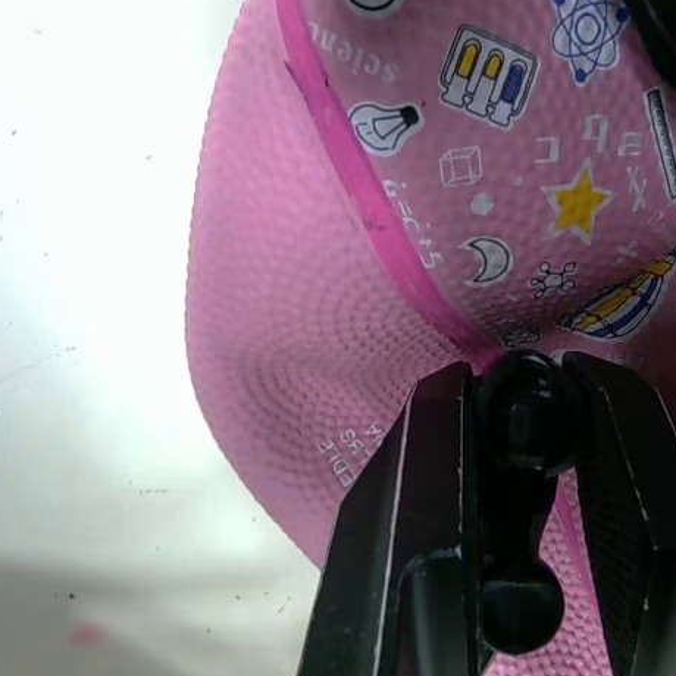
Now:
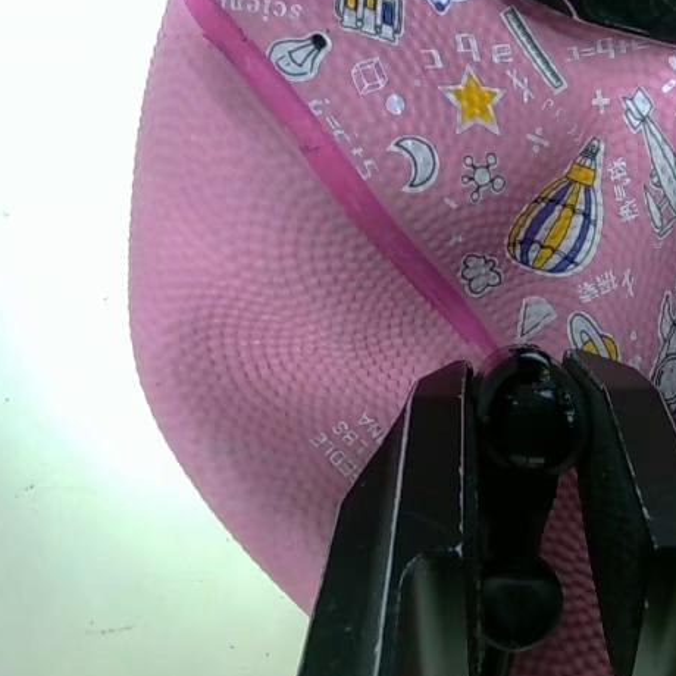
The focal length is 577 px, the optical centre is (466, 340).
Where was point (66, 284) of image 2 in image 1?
[92, 193]
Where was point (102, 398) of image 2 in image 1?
[129, 335]
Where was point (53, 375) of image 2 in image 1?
[78, 301]
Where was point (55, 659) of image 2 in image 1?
[82, 574]
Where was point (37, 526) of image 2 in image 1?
[63, 455]
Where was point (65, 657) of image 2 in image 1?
[91, 574]
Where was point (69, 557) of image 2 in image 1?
[95, 488]
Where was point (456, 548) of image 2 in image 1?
on the gripper
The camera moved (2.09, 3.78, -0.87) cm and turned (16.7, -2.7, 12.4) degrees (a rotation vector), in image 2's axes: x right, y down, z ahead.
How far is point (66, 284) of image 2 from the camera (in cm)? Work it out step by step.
Same point in image 1: (92, 193)
Lens distortion: too large to triangulate
Depth by eye ≈ 14.3 cm
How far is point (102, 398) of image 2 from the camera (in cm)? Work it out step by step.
Same point in image 1: (129, 335)
Lens distortion: too large to triangulate
Depth by eye ≈ 13.3 cm
